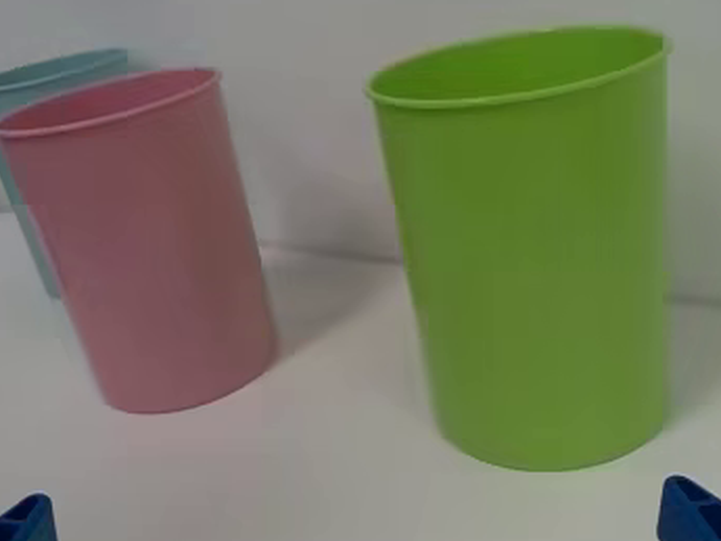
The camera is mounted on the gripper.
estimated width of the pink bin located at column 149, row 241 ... 14.1 cm
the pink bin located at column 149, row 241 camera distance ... 53.7 cm
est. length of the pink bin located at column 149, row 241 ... 26.8 cm
